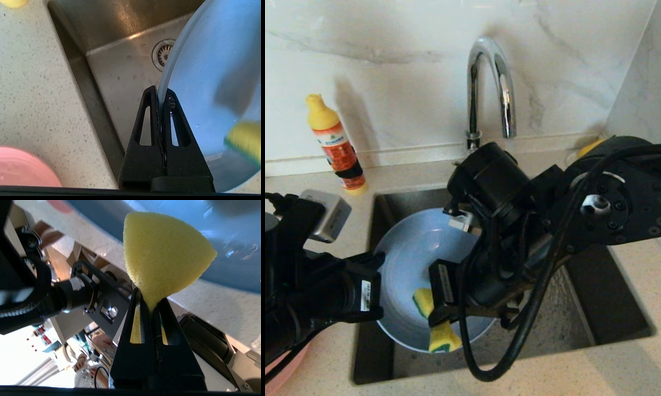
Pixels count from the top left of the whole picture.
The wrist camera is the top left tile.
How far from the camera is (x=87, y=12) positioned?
1.323 feet

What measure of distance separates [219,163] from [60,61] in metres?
0.27

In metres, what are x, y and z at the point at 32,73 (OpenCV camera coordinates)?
(-0.154, -0.038, 0.286)

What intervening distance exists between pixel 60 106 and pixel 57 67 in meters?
0.06

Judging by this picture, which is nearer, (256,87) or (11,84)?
(256,87)

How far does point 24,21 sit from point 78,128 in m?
0.21

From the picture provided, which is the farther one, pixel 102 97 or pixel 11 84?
pixel 102 97

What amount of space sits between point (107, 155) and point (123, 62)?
307 millimetres

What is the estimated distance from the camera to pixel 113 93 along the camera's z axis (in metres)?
0.50

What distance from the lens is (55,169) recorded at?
0.25m

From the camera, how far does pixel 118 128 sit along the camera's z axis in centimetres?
47.8

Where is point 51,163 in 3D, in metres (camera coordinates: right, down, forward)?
(-0.111, 0.092, 0.253)

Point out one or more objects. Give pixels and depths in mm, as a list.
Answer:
- salmon-pink plate (5, 169): 245 mm
- drain strainer (164, 52): 531 mm

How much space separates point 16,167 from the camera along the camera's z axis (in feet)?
0.80

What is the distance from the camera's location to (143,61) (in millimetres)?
522

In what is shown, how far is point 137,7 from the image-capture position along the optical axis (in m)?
0.45

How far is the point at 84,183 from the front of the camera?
9.79 inches
